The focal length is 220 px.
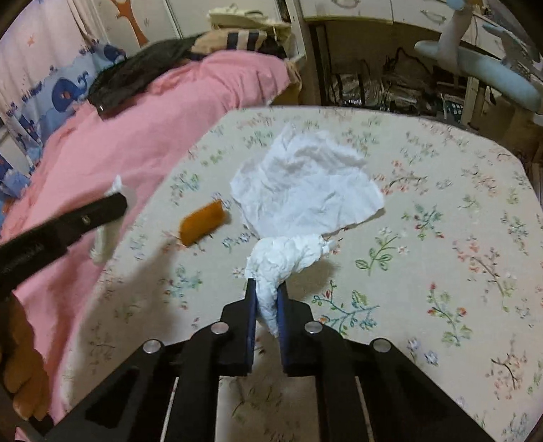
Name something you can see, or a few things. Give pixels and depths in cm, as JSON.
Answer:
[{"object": "table", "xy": [445, 242], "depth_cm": 14.0}, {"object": "wad", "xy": [284, 257], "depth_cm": 11.8}]

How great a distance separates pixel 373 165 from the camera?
20.9 cm

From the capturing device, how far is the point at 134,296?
0.166 metres

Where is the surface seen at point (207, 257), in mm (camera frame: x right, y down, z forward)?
(-54, 31, 180)

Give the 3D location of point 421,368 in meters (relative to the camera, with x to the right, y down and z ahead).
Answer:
(0.098, 0.092, 0.092)

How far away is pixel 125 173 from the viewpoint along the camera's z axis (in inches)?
9.93

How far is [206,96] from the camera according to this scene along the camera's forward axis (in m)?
0.376

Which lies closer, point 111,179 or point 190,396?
point 190,396

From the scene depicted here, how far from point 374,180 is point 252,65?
46.3 centimetres

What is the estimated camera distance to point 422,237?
0.149 metres

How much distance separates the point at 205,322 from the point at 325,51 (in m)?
1.576

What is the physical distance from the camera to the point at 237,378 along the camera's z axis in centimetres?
11.5

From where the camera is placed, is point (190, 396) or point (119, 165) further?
point (119, 165)

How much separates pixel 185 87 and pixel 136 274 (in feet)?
1.498

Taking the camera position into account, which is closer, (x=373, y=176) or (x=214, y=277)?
(x=214, y=277)

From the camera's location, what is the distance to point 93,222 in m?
0.102

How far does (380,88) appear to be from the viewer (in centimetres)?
100.9

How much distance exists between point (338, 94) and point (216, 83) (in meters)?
0.991
